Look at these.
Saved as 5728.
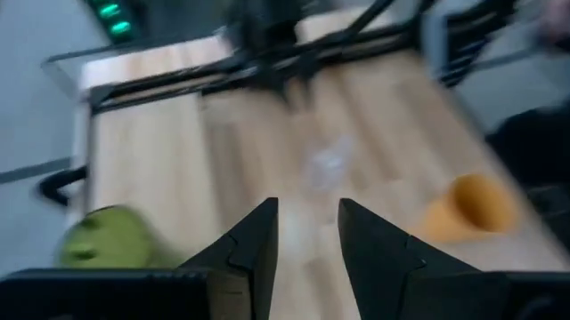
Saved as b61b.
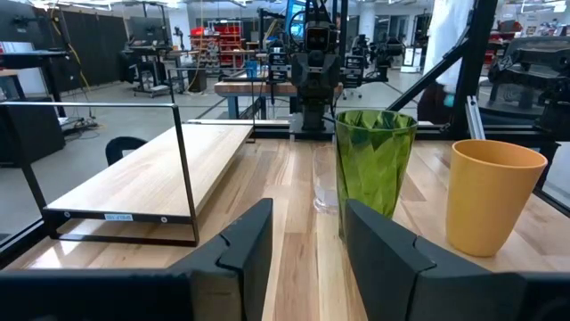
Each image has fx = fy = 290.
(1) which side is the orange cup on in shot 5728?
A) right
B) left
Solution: A
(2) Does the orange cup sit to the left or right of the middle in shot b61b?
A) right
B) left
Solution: A
